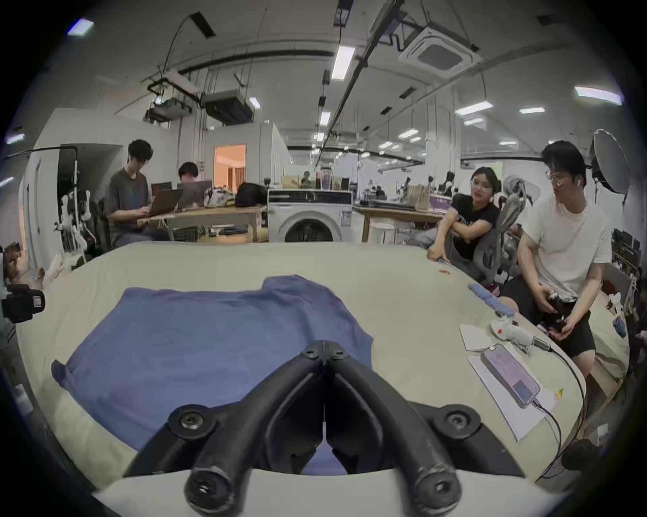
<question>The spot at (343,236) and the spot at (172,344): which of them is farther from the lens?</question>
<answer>The spot at (343,236).</answer>
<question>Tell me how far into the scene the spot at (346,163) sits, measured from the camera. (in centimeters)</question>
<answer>Approx. 755 cm.</answer>
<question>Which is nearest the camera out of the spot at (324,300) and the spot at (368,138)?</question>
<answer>The spot at (324,300).</answer>
